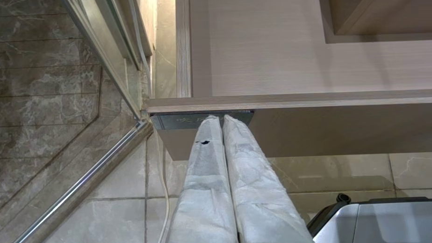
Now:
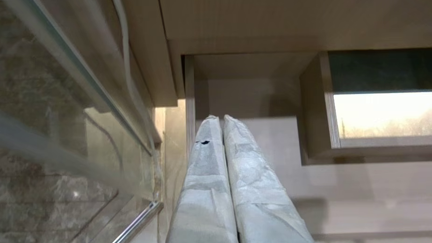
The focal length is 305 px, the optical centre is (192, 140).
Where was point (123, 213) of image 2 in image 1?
[103, 136]
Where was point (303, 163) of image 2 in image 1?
[327, 41]
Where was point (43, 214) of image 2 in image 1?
[8, 140]
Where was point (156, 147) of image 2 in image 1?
[147, 61]
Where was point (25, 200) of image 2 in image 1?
out of view
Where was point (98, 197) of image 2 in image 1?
[75, 120]
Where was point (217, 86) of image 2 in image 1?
out of view
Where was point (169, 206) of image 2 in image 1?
[160, 131]
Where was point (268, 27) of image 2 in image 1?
out of view
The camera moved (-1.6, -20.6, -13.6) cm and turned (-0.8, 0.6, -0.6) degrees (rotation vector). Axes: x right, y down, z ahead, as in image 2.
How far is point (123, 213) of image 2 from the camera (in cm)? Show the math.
Match in image 1: (103, 136)
Lens distortion: small
Corrected for the turn = (103, 136) rotated by (0.8, -0.6, 0.6) degrees = (100, 131)
Shift in y = 131 − 213 = -82 px
Pixels from centre = 131 − 140 = -9 px
Depth = (focal length × move down − pixels from centre × move ahead) / shift = (305 × (-20.6) − (-9) × (-13.6)) / (-82) = (-6283 − 122.4) / (-82) = -6405.4 / (-82) = 78.1 cm
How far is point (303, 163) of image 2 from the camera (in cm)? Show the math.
Match in image 1: (327, 41)
Lens distortion: small
Corrected for the turn = (327, 41) rotated by (0.8, -0.6, 0.6) degrees = (325, 38)
Shift in y = 38 − 163 = -125 px
Pixels from centre = 38 − 140 = -102 px
Depth = (focal length × move down − pixels from centre × move ahead) / shift = (305 × (-20.6) − (-102) × (-13.6)) / (-125) = (-6283 − 1387.2) / (-125) = -7670.2 / (-125) = 61.4 cm
